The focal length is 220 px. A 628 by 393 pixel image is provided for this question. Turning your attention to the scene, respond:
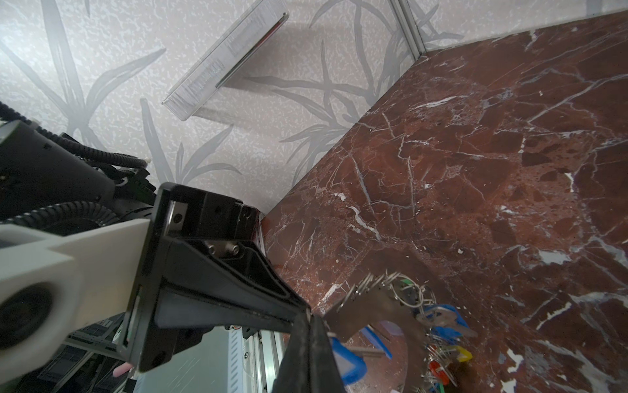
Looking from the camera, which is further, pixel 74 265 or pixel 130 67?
pixel 130 67

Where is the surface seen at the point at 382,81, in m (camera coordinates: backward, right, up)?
(-0.744, 0.258, 0.367)

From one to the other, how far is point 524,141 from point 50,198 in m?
0.50

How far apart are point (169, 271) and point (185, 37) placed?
2.151 ft

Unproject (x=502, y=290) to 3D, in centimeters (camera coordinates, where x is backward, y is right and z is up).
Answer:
(-23.0, 20.5, -9.0)

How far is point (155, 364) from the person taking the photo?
12.8 centimetres

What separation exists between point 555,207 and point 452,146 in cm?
17.2

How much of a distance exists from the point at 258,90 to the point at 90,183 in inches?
22.75

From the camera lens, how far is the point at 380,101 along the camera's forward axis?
26.42 inches

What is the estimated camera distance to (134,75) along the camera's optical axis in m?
0.57

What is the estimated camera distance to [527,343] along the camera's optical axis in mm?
197

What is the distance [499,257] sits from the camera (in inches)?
9.76

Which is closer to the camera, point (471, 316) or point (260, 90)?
point (471, 316)

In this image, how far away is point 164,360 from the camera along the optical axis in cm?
13.1

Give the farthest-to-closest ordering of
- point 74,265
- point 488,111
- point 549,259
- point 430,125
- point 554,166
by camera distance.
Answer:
1. point 430,125
2. point 488,111
3. point 554,166
4. point 549,259
5. point 74,265

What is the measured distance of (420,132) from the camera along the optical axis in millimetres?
465

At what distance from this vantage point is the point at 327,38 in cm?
65.3
